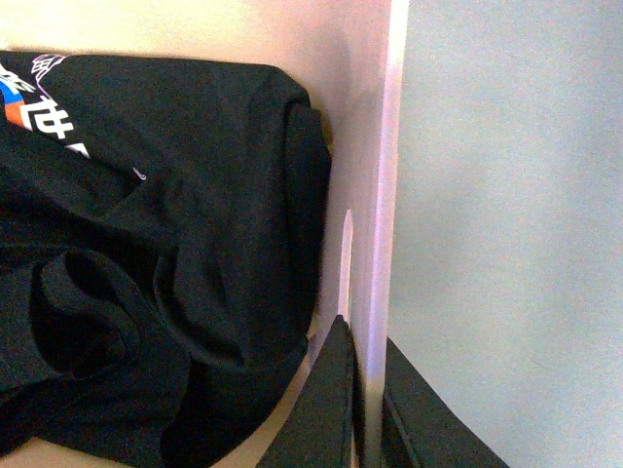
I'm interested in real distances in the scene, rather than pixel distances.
Query: Give an estimate of the distance between pixel 165,153 and pixel 400,374. Tell me briefly.
Result: Close to 0.183 m.
Query: What's the distance between pixel 419,392 and pixel 102,418? Answer in a sentence.
Result: It's about 0.233 m.
Query: What depth would a depth sensor at the camera report for pixel 107,87? Tell me briefly.
Result: 0.209 m, roughly.
Query: For this image, determine the depth of pixel 165,153. Tell me briefly.
Result: Maybe 0.212 m.
